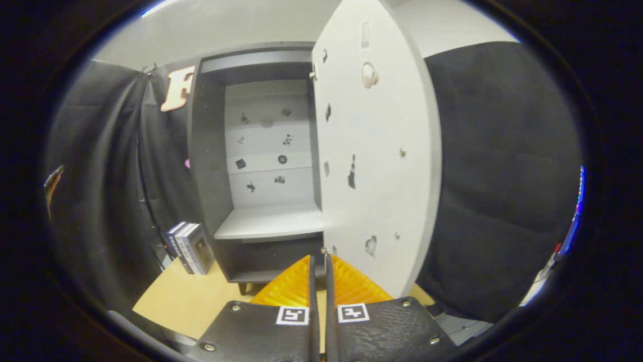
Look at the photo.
**Where in the image do you see the grey cabinet, and how far from the camera (in centimetres)?**
(207,161), 49.5 centimetres

